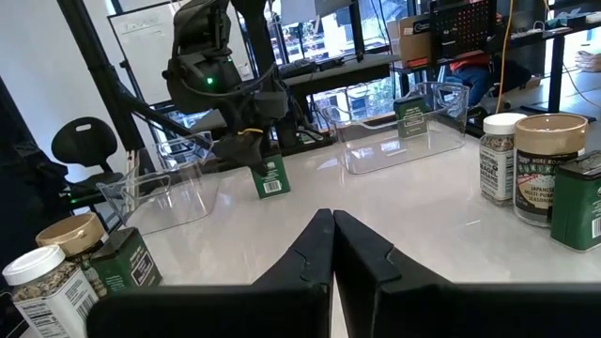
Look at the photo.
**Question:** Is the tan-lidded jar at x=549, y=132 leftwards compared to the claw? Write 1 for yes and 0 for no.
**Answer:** 0

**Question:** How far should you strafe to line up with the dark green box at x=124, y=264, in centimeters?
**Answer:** From here, 20.1cm to the left.

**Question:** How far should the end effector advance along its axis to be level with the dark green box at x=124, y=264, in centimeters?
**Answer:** I'd say 16.9cm.

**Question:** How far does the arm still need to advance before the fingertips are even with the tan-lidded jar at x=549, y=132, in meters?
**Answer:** 0.184m ahead.

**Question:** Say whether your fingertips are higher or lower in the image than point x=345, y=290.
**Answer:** The fingertips are higher in the image.

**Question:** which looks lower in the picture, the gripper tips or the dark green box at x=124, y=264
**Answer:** In the picture, the dark green box at x=124, y=264 appears lower than the gripper tips.

